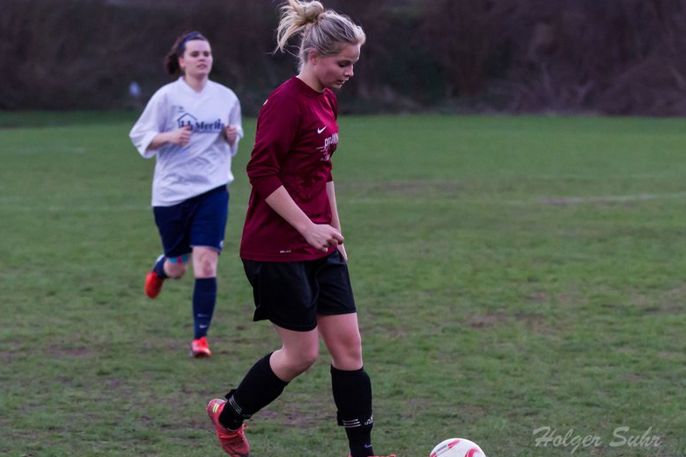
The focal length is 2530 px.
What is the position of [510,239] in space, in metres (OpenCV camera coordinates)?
(1.56, 0.11, 23.47)

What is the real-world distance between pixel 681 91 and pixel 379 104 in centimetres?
882

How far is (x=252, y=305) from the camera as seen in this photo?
1788cm

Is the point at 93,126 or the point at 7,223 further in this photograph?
the point at 93,126

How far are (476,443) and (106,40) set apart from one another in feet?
209

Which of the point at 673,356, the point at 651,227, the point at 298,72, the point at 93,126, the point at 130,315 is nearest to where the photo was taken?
the point at 298,72

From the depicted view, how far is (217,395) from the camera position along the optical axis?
13.0m

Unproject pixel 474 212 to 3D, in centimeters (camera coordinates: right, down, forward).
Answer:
(142, -17, 2746)

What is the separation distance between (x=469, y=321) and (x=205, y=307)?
2376 mm

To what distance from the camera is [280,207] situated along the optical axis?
30.9 ft

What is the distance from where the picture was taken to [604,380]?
13.3 meters

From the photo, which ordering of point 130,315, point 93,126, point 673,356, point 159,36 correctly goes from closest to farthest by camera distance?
point 673,356 → point 130,315 → point 93,126 → point 159,36

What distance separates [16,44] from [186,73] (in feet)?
182

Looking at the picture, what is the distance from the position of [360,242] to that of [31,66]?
47.7 m

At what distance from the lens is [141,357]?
14.7 meters

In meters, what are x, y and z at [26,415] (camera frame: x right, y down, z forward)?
(-1.52, 0.90, 12.10)

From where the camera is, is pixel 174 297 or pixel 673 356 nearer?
pixel 673 356

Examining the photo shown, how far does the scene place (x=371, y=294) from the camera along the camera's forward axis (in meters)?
18.5

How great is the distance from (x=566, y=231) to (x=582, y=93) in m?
51.7

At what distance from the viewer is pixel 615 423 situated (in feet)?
38.1

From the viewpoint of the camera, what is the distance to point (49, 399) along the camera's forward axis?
1274 cm

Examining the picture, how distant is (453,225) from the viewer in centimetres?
2550

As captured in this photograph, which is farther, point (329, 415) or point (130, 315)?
point (130, 315)
